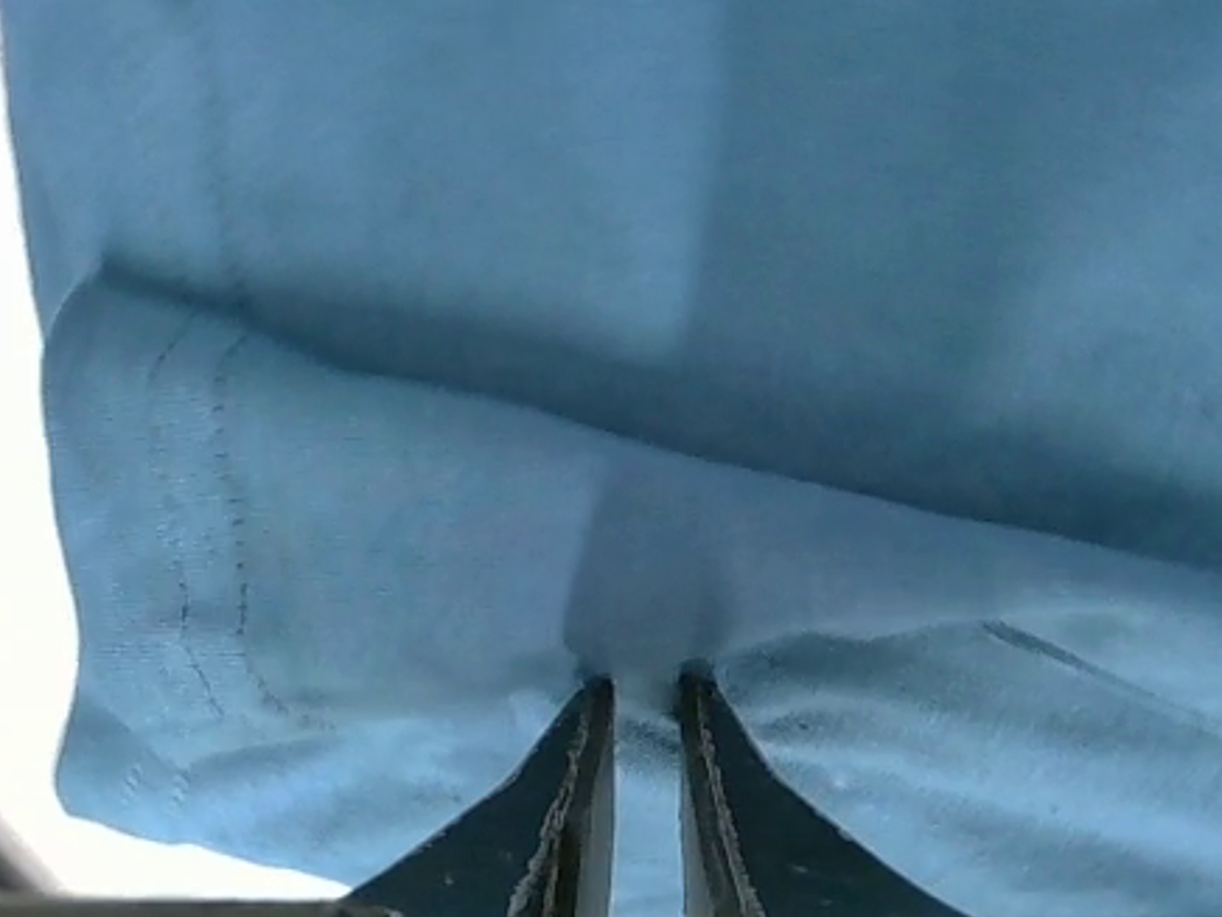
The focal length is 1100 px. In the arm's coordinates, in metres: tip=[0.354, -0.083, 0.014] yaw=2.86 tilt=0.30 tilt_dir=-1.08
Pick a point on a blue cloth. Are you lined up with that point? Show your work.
Blue cloth: pixel (971, 321)
Where the gripper would land: (642, 713)
Gap right in the picture ≈ 0.034 m
Gap up in the picture ≈ 0.058 m
Picture right, in the arm's axes = (cos(yaw), sin(yaw)) = (cos(2.86), sin(2.86)) = (-0.961, 0.278)
Picture up, in the arm's axes = (-sin(yaw), cos(yaw)) = (-0.278, -0.961)
Move = gap right × picture right + gap up × picture up = 0.034 × (-0.961, 0.278) + 0.058 × (-0.278, -0.961) = (-0.049, -0.046) m
Goal = tip + move = (0.354, -0.083) + (-0.049, -0.046) = (0.305, -0.129) m
Distance to move = √((-0.049)² + (-0.046)²) = 0.067 m
Lined up (within 0.02 m)? 0.067 ≥ 0.02, so no
